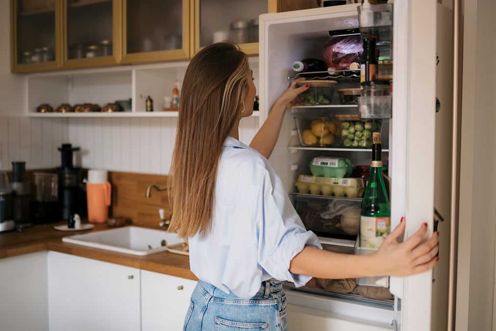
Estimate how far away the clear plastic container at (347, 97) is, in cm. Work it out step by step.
Endpoints: (337, 92), (360, 92)
Actual size ≈ 7.9 cm
Apparent size = 360 − 337 = 23 px
Focal length ≈ 530 px
Distance from the camera = focal length × actual size ÷ apparent size = 530 × 7.9 ÷ 23 = 182.0 cm
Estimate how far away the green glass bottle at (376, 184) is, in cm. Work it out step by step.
Endpoints: (378, 131), (365, 249)
Actual size ≈ 32.3 cm
Apparent size = √((378 − 365)² + (249 − 131)²) = 119 px
Distance from the camera = focal length × actual size ÷ apparent size = 530 × 32.3 ÷ 119 = 143.9 cm
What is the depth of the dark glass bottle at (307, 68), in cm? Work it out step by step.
Endpoints: (292, 70), (325, 63)
Actual size ≈ 12.1 cm
Apparent size = √((325 − 292)² + (70 − 63)²) = 34 px
Distance from the camera = focal length × actual size ÷ apparent size = 530 × 12.1 ÷ 34 = 188.6 cm
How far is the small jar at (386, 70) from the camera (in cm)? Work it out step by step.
Endpoints: (385, 59), (385, 80)
Actual size ≈ 5.1 cm
Apparent size = 80 − 59 = 21 px
Distance from the camera = focal length × actual size ÷ apparent size = 530 × 5.1 ÷ 21 = 128.7 cm
